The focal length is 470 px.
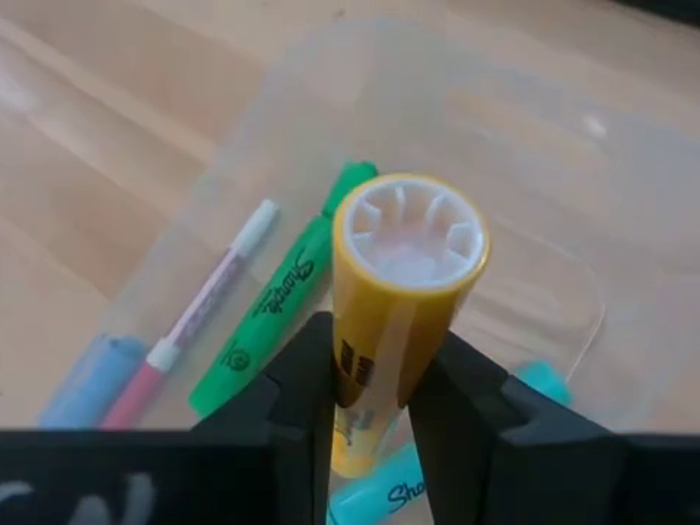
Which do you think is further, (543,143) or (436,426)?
(543,143)

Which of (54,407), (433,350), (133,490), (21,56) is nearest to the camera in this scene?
(133,490)

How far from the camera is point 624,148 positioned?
214 mm

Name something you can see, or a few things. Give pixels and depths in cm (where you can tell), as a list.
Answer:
- green marker (280, 298): 19.8 cm
- yellow marker (400, 298)
- small clear tray (623, 219)

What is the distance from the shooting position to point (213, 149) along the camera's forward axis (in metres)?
0.249

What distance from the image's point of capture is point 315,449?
0.213 feet

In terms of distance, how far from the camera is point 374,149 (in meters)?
0.234

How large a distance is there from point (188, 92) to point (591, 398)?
0.249 m

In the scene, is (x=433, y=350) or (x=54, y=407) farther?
(x=54, y=407)

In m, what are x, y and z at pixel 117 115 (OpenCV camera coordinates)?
(-0.135, -0.085, 0.267)

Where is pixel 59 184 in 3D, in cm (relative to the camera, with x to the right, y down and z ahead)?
(-16.5, -4.4, 25.9)

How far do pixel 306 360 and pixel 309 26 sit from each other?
0.775 ft

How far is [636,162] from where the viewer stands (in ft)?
0.693

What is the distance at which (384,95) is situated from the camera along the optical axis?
0.242m

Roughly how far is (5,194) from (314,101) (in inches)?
7.41

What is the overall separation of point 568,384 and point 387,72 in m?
0.170

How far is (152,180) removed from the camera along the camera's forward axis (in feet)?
0.819

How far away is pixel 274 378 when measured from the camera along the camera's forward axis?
7.3 cm
